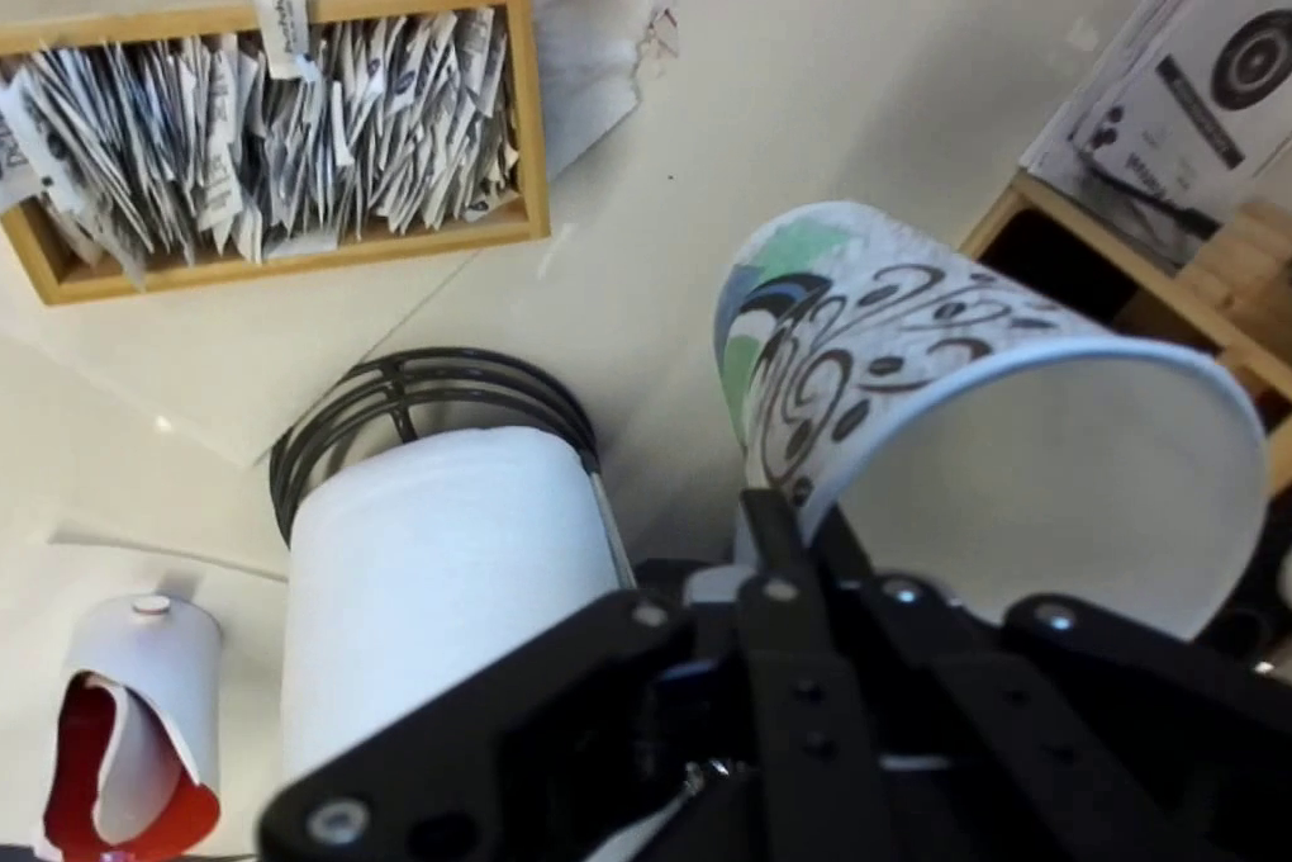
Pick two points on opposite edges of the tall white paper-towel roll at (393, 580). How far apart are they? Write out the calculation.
Physical span ≈ 14.5 cm
Edge pixels: (286, 645), (581, 468)
Span in the image = √((581 - 286)² + (645 - 468)²) = 344 px
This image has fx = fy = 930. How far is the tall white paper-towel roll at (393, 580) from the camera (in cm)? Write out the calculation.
Distance from the camera = focal length × physical span / span in the image = 930 × 14.5 / 344 = 39.2 cm
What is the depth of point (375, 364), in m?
0.43
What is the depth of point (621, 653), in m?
0.11
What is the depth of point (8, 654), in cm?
50.3
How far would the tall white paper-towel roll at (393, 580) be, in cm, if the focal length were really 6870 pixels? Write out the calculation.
Distance from the camera = focal length × physical span / span in the image = 6870 × 14.5 / 344 = 289.6 cm
